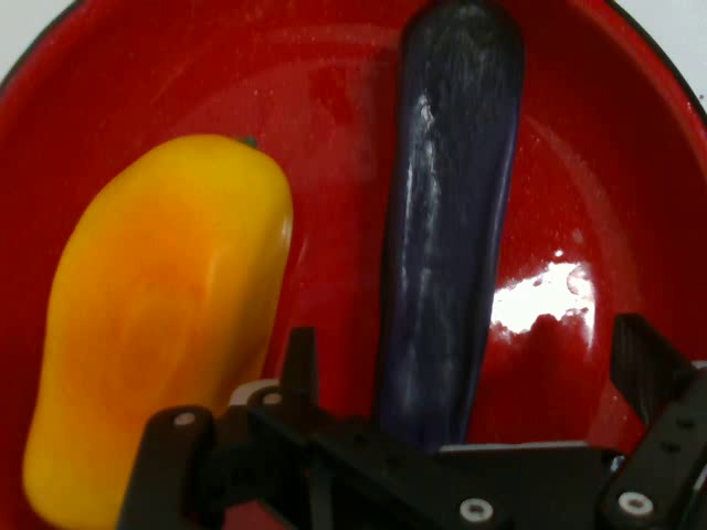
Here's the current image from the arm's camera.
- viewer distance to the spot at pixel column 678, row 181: 19.1 centimeters
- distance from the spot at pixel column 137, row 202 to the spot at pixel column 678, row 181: 14.9 centimeters
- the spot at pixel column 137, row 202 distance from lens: 17.3 centimeters
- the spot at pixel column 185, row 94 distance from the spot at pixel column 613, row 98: 13.1 centimeters
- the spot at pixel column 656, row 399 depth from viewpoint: 15.5 centimeters
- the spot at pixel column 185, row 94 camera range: 21.5 centimeters
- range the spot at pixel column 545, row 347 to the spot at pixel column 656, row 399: 5.6 centimeters
